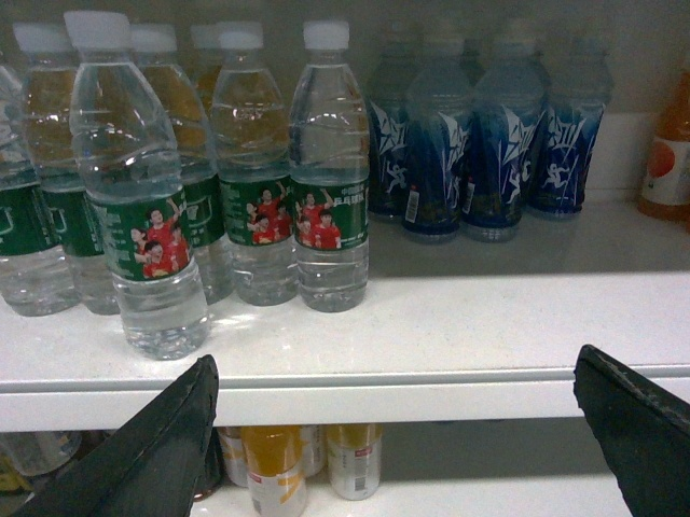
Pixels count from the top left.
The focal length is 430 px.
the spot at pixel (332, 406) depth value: 30.8 cm.
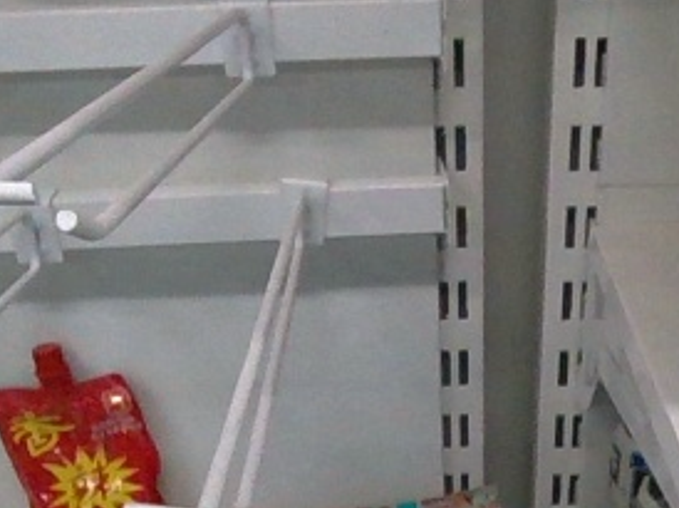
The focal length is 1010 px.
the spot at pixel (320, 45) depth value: 52.9 cm.
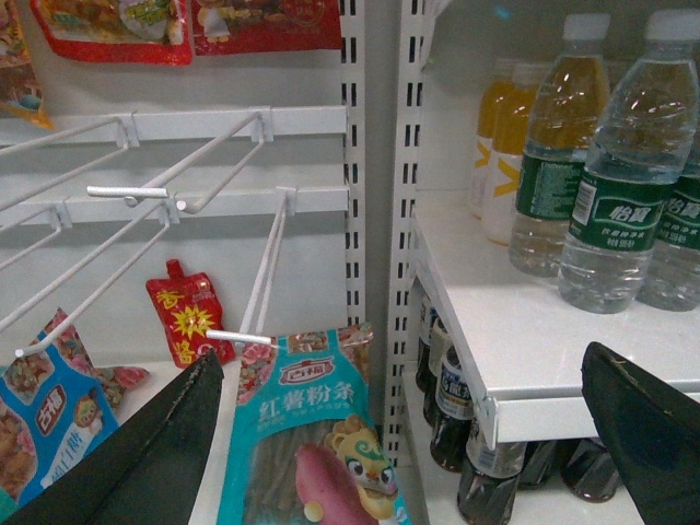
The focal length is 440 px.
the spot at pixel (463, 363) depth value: 35.5 cm.
